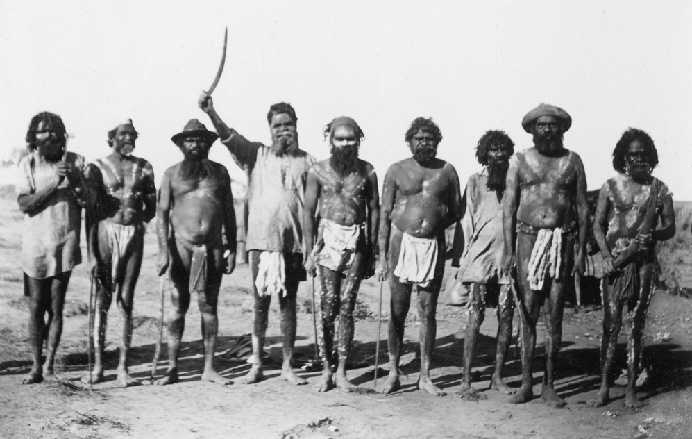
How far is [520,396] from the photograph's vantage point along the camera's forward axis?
5.96 metres

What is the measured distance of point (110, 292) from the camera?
6305 mm

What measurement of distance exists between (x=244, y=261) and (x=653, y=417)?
12.4 ft

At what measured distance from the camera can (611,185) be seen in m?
6.08

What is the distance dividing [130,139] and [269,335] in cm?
354

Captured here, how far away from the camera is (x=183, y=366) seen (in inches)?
281

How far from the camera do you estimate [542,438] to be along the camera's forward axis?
518 cm

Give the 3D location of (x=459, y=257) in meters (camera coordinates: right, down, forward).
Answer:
(1.08, 0.36, 6.77)

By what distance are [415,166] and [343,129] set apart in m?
0.72

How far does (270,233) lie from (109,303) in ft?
5.07

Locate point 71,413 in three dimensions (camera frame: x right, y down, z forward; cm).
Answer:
(-208, 147, 541)

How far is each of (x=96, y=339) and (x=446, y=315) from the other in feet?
18.3

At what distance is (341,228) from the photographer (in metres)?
6.24

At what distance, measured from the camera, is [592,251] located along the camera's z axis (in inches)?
267

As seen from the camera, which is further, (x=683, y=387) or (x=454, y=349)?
(x=454, y=349)

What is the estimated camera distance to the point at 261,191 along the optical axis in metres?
6.62

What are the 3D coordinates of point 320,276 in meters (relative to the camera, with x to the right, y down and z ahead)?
(-0.23, 0.50, 6.33)

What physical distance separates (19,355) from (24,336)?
0.96 metres

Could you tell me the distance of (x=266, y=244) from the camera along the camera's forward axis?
6488mm
